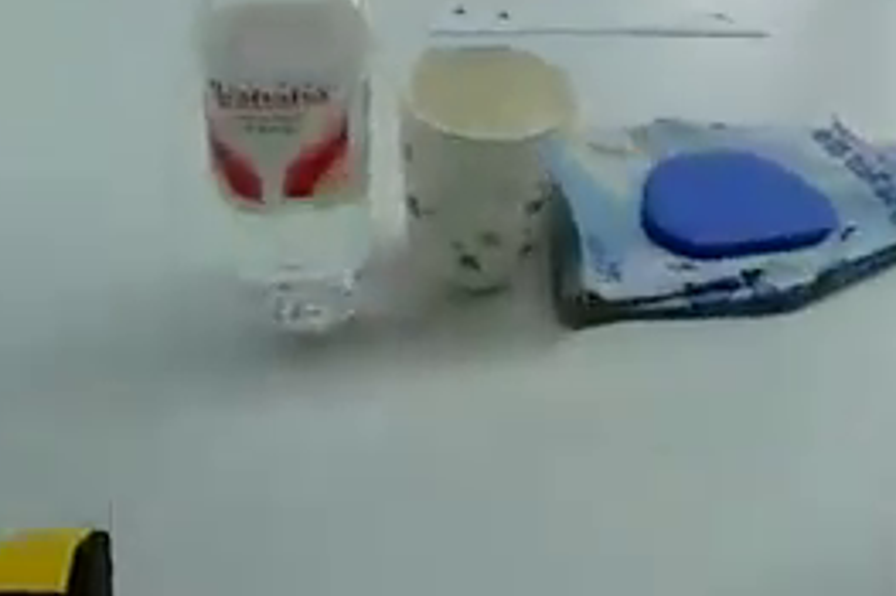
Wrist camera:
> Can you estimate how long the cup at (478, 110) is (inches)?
My estimate is 4 in.
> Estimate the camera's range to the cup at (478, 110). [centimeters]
I'd say 26 cm.
